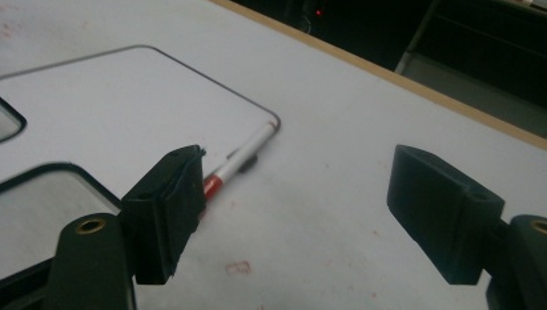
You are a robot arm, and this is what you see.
(1) I need the depth offset of the surface at 360,27 relative to the surface at 93,155, please. Reply in plain English.
Solution: Subtracting the depth of the surface at 93,155 from that of the surface at 360,27 gives 1520 millimetres.
(2) Is the surface at 497,128 nearer the camera than the surface at 383,272, or is it the reverse? Reply in plain English.
Solution: Of the two, the surface at 497,128 and the surface at 383,272, the one nearest the camera is the surface at 383,272.
(3) farther from camera: the surface at 491,27 or the surface at 129,172? Reply in plain English.
Solution: Comparing the surface at 491,27 with the surface at 129,172, the object at greater depth is the surface at 491,27.
(4) What's the depth of the surface at 410,16 in this frame? Reply in plain English.
Solution: From the lens, the surface at 410,16 is about 1448 millimetres away.
